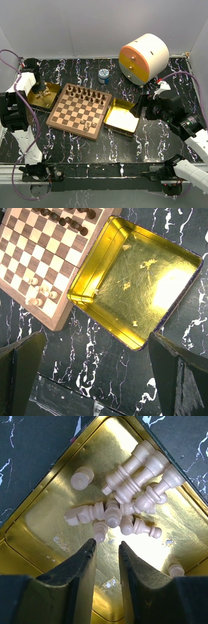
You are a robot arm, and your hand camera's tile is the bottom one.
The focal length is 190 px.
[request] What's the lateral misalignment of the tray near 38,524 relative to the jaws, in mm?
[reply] left: 70 mm
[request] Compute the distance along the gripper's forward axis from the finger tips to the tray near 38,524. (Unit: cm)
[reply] 3.7 cm
